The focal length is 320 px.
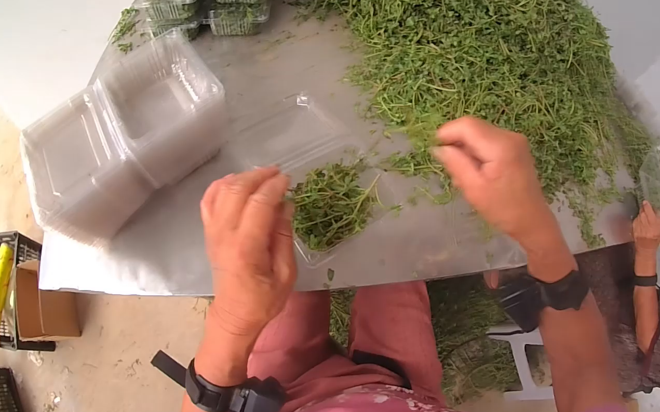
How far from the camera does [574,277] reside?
0.738 ft

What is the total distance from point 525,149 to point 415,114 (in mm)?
237

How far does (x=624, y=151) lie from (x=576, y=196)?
36.1 cm

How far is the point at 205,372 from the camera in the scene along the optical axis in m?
0.25

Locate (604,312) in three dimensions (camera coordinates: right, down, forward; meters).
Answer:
(0.731, 0.287, 0.585)

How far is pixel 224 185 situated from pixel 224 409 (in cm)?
21.2

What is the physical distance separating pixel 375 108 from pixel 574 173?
15.89 inches

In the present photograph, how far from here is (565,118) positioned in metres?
0.45

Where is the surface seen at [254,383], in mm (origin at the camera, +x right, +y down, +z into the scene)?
(-76, 167, 264)

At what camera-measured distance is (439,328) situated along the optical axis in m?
1.04

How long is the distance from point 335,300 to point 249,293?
917mm

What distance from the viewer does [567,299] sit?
226 mm

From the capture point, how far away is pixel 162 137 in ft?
0.90

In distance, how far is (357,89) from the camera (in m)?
0.47

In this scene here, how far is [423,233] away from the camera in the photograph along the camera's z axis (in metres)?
0.39

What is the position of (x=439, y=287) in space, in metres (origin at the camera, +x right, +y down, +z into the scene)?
(0.379, 0.286, 1.045)

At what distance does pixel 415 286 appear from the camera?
0.51 meters

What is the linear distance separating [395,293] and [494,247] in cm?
18.9
